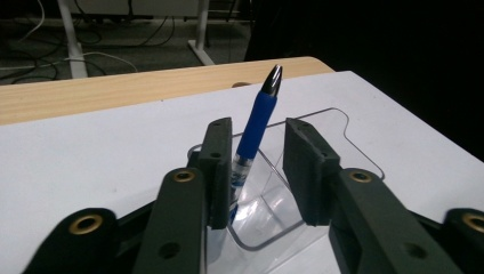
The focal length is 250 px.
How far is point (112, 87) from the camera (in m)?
0.34
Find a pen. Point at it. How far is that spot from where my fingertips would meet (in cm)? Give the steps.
Where the fingertips would meet: pixel (264, 141), depth ≈ 11.2 cm
Pen: pixel (266, 99), depth ≈ 13.9 cm
Forward = object depth - fingertip depth = 13.9 - 11.2 = 2.7 cm
Right of the fingertips ≈ 0.4 cm
Down from the fingertips ≈ -2.3 cm
Total distance = √(forward² + right² + down²) = √(2.7² + 0.4² + (-2.3)²) = 3.6 cm
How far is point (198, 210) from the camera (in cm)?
6.0
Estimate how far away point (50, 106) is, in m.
0.29
